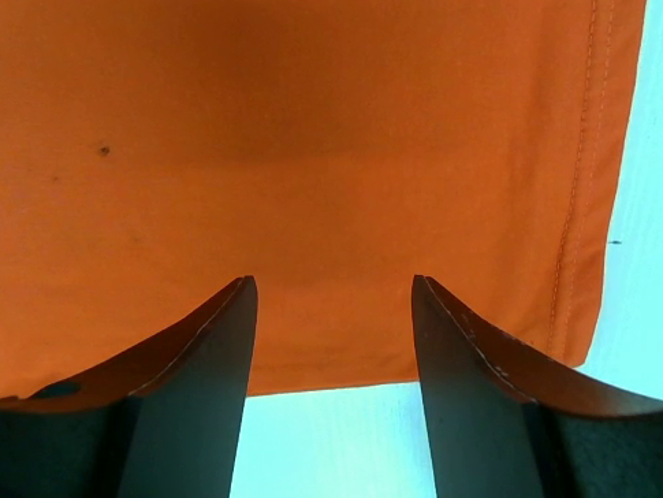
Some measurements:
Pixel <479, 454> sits 3.3 inches from the camera.
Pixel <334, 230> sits 8.2 inches from the camera.
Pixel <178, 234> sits 8.1 inches from the camera.
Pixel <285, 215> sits 8.1 inches from the camera.
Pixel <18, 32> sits 6.6 inches from the camera.
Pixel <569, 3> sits 6.8 inches from the camera.
